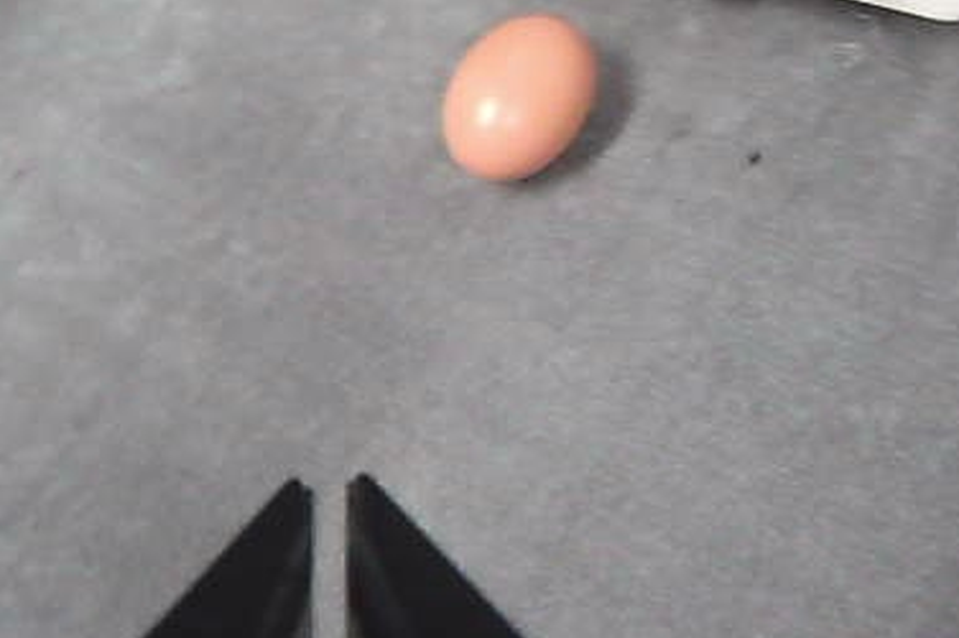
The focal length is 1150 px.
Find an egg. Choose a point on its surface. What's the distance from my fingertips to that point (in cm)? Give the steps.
Where the fingertips would meet: at (333, 512), depth ≈ 12.3 cm
Egg: at (521, 88), depth ≈ 35.0 cm
Forward = object depth − fingertip depth = 35.0 − 12.3 = 22.7 cm
Right of the fingertips ≈ 5.9 cm
Down from the fingertips ≈ -7.5 cm
Total distance = √(forward² + right² + down²) = √(22.7² + 5.9² + (-7.5)²) = 24.6 cm
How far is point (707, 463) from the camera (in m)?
0.315
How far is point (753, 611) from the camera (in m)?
0.294
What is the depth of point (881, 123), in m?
0.348
